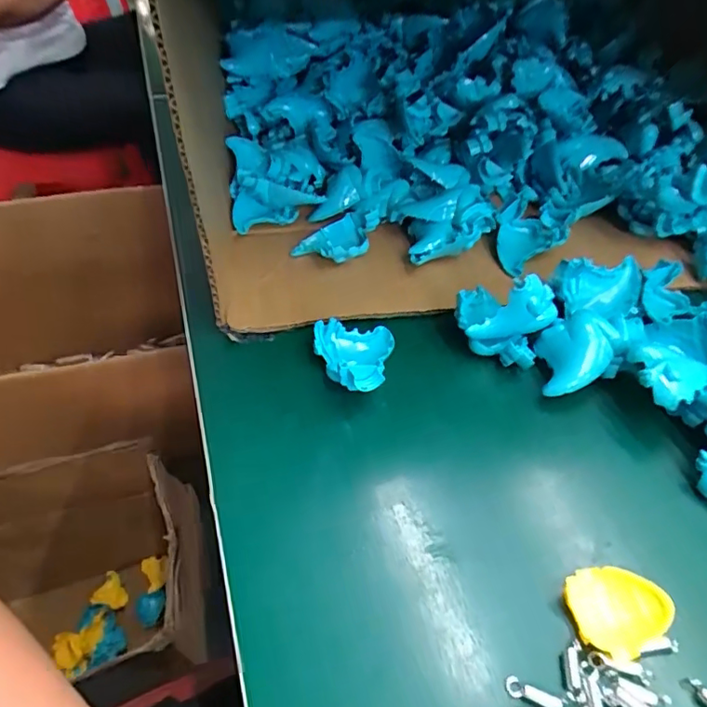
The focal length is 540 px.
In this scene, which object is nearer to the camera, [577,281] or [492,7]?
[577,281]

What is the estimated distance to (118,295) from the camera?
44.57 inches

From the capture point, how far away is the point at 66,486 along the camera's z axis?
2.343 feet

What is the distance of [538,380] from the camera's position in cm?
36.6

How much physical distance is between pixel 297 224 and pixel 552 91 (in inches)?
10.87

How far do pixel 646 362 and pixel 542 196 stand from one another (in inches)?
9.05

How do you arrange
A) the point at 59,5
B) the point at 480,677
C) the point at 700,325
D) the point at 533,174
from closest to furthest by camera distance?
the point at 480,677 → the point at 700,325 → the point at 533,174 → the point at 59,5

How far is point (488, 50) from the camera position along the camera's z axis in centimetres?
56.1

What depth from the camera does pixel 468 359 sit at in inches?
15.15

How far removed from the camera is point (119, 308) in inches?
45.32

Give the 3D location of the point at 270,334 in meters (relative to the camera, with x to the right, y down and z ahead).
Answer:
(-0.062, -0.014, 0.401)

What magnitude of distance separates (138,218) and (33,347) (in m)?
0.384

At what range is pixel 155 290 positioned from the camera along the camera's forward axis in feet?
3.766

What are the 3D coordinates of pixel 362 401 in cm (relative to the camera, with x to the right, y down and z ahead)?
(0.7, 3.6, 40.5)

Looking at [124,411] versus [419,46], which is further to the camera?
[124,411]

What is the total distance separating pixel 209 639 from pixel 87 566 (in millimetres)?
443

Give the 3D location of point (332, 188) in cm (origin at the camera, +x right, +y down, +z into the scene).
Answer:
(-1.9, -15.3, 49.9)

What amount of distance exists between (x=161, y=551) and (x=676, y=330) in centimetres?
87.6

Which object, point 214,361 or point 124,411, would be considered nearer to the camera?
point 214,361

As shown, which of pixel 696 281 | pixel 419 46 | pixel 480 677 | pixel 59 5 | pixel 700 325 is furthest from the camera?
pixel 59 5

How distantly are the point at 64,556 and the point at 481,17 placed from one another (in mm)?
984

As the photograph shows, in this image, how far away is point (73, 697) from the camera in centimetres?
26.2

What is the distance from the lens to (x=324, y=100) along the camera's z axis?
0.525m
